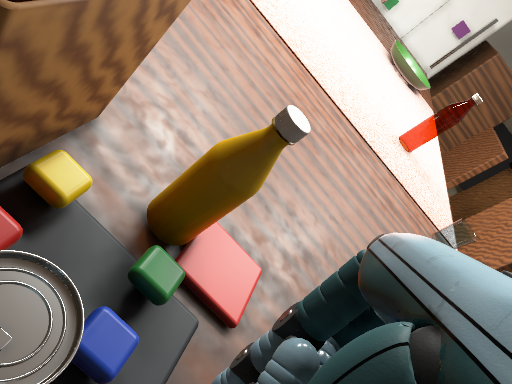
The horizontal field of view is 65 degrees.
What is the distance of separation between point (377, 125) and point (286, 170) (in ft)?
2.244

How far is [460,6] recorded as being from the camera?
2.837 metres

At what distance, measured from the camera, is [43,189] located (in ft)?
1.069

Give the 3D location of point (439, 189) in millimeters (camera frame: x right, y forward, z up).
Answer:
(659, 1440, 9)

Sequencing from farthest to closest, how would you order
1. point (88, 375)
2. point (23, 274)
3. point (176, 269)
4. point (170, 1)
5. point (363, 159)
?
1. point (363, 159)
2. point (176, 269)
3. point (170, 1)
4. point (88, 375)
5. point (23, 274)

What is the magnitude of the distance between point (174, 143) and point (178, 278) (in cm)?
22.1

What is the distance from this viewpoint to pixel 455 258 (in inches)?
3.59

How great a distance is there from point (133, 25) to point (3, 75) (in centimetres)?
11.4

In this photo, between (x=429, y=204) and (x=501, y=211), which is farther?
(x=501, y=211)

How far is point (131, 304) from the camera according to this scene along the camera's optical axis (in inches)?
13.96

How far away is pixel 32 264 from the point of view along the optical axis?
0.203 metres

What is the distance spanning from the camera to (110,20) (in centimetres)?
26.6

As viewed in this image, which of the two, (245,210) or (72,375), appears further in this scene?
(245,210)

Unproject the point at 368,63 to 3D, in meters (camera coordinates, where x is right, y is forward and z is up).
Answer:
(0.472, 1.684, 0.540)

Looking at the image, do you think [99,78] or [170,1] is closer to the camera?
[170,1]

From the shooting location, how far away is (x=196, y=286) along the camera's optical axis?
0.422m

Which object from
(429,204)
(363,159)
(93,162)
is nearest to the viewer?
(93,162)

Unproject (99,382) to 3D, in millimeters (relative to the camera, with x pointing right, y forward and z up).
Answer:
(-112, 286, -136)

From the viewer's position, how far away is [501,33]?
12.597 feet

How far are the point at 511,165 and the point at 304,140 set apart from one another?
3.524 m

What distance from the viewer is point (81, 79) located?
0.316 m

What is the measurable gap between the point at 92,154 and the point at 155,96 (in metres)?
0.161

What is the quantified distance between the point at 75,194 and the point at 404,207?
91.9 cm
